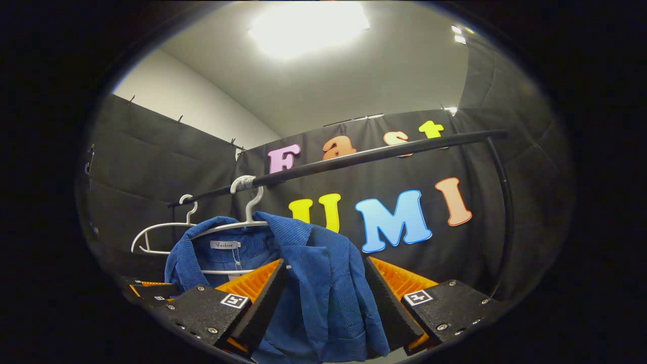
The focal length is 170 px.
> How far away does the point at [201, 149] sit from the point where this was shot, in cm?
96.8 cm.
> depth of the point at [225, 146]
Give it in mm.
1200 mm.
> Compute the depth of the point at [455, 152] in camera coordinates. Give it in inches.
29.8 in.
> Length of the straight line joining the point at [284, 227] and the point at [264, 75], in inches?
80.4 in.
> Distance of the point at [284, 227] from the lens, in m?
0.251 m.
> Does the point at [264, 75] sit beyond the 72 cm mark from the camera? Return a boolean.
True
